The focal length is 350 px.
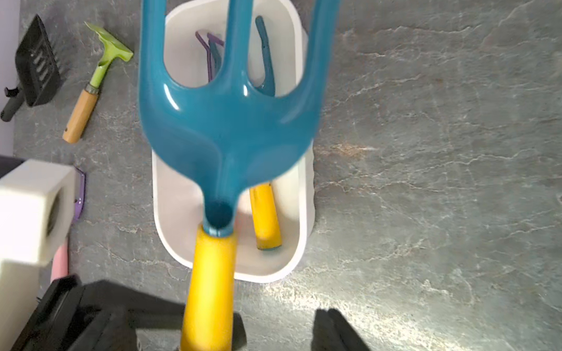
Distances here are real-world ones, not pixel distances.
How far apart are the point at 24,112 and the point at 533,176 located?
66.4cm

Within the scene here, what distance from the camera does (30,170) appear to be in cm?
12.1

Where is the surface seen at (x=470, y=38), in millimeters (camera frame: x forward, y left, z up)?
(306, -148, 104)

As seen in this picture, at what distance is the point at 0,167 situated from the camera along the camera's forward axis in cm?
11.9

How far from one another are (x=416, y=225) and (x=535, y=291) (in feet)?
0.279

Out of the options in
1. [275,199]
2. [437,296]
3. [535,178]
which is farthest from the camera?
[275,199]

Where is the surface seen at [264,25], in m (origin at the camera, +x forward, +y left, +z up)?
(0.351, 0.018, 0.144)

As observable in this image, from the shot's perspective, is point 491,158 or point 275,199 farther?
point 275,199

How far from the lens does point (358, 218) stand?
13.79 inches

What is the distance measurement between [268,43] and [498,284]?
27.1 centimetres

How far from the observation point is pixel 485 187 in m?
0.315

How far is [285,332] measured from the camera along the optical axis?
387 mm

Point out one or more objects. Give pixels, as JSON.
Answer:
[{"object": "rake", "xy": [227, 115]}]

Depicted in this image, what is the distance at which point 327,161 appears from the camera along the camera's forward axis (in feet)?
1.165

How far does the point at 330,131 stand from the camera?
35.1 cm

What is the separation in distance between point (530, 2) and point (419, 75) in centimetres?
8.5

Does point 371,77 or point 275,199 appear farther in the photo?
point 275,199

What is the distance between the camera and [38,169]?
12.3 cm
